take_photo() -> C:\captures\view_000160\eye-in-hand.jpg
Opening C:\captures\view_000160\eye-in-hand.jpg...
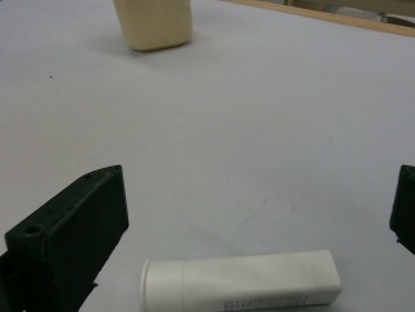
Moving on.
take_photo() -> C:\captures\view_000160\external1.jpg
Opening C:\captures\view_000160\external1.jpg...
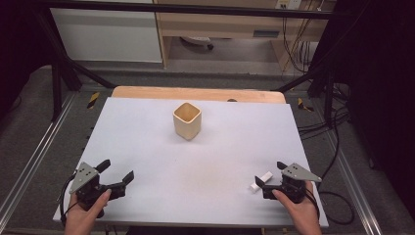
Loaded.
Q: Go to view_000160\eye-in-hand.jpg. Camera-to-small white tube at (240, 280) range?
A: Around 126 mm.
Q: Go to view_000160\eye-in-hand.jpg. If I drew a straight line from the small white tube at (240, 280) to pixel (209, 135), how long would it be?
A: Around 124 mm.
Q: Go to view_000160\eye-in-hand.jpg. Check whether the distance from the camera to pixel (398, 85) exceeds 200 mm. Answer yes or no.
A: Yes.
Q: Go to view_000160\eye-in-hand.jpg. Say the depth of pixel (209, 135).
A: Around 226 mm.
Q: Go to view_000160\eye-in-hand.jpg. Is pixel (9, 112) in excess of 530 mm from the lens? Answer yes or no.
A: No.
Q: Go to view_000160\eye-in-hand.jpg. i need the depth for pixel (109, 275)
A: Around 153 mm.
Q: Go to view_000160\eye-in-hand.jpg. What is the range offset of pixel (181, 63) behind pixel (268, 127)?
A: Around 90 mm.
